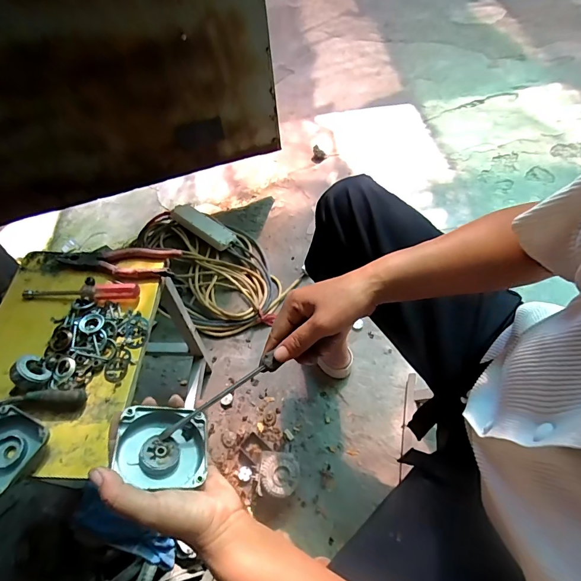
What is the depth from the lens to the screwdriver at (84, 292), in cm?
55.7
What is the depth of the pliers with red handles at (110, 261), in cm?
58.7
